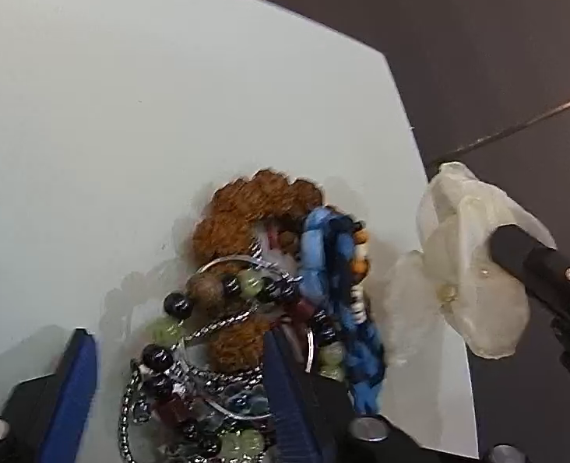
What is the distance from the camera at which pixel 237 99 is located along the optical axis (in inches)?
7.95

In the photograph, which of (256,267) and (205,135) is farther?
(205,135)

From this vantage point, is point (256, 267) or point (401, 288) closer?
point (256, 267)

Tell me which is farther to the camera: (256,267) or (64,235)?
(256,267)

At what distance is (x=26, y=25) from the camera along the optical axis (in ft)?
0.44

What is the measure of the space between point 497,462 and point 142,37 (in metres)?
0.18

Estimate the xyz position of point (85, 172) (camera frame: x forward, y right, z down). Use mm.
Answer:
(138, -61, -18)

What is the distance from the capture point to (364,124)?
279 millimetres

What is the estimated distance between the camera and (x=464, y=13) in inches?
25.29

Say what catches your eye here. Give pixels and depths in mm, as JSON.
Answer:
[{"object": "white fabric flower", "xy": [473, 257], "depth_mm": 188}]

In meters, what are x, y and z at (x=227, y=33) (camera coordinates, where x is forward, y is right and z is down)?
(0.210, -0.024, -0.092)

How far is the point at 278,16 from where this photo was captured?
248 mm

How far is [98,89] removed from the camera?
0.489 ft

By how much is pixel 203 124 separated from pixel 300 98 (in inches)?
2.87

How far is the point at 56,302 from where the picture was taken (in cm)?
12.0

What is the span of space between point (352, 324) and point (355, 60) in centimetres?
20.1

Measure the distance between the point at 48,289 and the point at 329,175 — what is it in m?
0.15

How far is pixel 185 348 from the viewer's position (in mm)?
147
